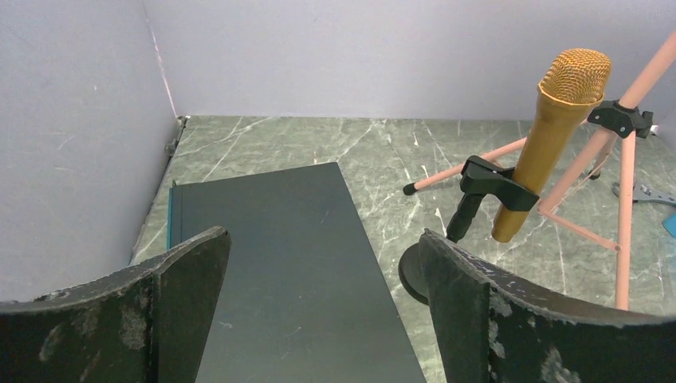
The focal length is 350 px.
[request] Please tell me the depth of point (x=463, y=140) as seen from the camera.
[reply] ~77.1 cm
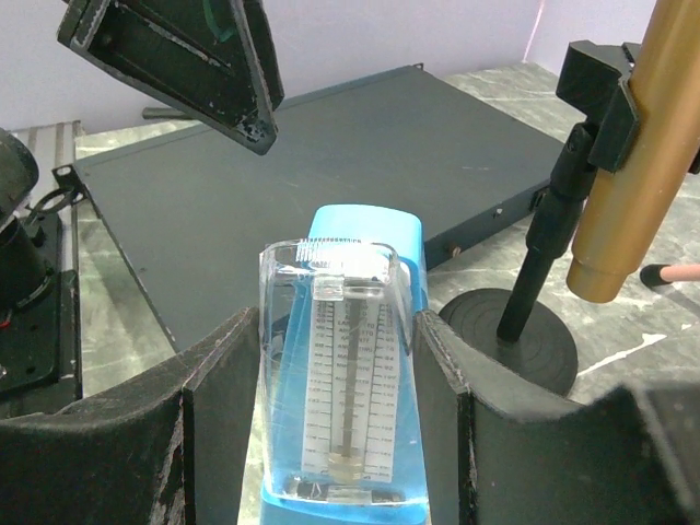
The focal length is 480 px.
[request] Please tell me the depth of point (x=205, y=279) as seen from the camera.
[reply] ~35.5 cm
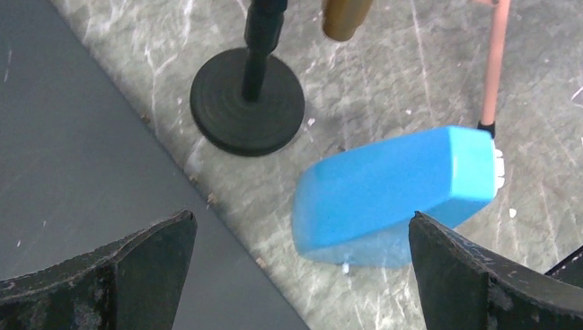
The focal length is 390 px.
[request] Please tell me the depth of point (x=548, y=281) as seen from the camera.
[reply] ~7.9 cm
